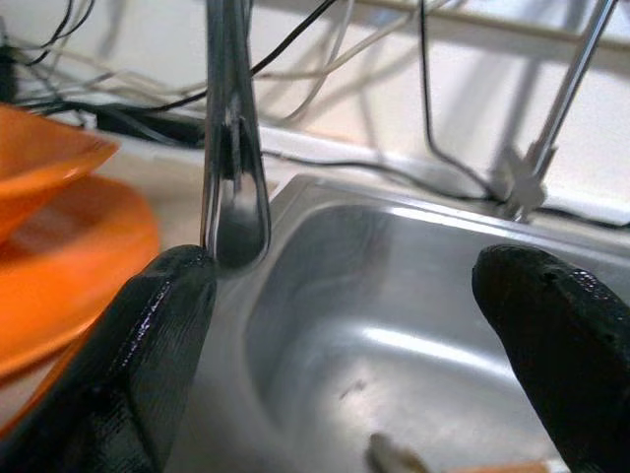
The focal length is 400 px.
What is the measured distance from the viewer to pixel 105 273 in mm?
195

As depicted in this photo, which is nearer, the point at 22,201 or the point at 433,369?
the point at 22,201

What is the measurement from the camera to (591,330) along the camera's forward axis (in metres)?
0.065

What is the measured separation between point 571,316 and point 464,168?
1.624ft

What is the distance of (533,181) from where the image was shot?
0.429 metres

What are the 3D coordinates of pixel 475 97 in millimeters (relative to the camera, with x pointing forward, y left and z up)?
(498, -201, 164)

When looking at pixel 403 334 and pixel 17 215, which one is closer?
pixel 17 215

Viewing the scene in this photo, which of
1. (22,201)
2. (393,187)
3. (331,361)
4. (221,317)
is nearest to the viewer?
(22,201)

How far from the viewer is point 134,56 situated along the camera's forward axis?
0.544 metres

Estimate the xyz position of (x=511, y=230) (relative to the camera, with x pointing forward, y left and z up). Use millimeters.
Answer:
(456, -225, -1)

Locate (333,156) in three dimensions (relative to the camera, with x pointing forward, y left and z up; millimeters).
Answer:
(544, -25, 99)

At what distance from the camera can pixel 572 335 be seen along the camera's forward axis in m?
0.069

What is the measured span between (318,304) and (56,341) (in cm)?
31.8

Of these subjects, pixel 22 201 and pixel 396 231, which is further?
pixel 396 231

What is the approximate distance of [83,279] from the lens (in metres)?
0.189

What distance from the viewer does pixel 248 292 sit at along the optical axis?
0.791 ft

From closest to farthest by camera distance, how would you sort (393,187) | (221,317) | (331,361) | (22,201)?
(22,201) → (221,317) → (331,361) → (393,187)

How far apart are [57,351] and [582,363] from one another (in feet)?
0.556

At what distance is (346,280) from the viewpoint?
0.463 m

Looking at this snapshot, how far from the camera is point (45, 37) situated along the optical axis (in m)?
0.555

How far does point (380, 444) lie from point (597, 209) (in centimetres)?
40.3
